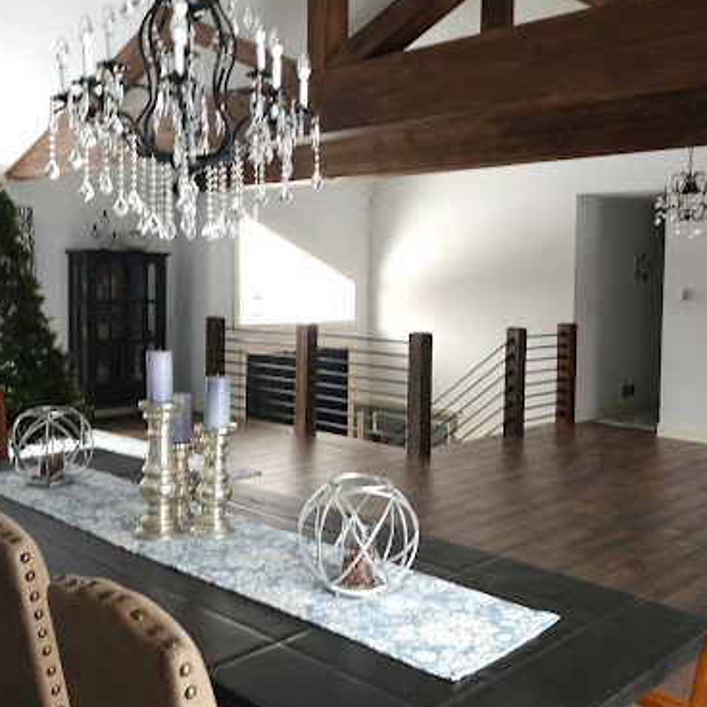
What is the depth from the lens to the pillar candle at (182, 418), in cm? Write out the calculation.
Edges: (183, 392), (182, 444)
Physical size across the view ≈ 13.9 cm
Apparent size = √((183 - 182)² + (444 - 392)²) = 52 px
Focal length ≈ 840 px
Depth = focal length × physical size / apparent size = 840 × 13.9 / 52 = 224.5 cm
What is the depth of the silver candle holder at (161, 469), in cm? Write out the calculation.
Edges: (159, 402), (159, 540)
Physical size across the view ≈ 35.6 cm
Apparent size = 540 - 402 = 138 px
Depth = focal length × physical size / apparent size = 840 × 35.6 / 138 = 216.7 cm
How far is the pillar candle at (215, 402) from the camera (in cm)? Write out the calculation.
Edges: (218, 374), (216, 429)
Physical size across the view ≈ 14.2 cm
Apparent size = √((218 - 216)² + (429 - 374)²) = 55 px
Depth = focal length × physical size / apparent size = 840 × 14.2 / 55 = 216.9 cm
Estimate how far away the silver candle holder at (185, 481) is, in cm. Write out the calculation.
Edges: (183, 442), (183, 532)
Physical size across the view ≈ 23.7 cm
Apparent size = 532 - 442 = 90 px
Depth = focal length × physical size / apparent size = 840 × 23.7 / 90 = 221.2 cm
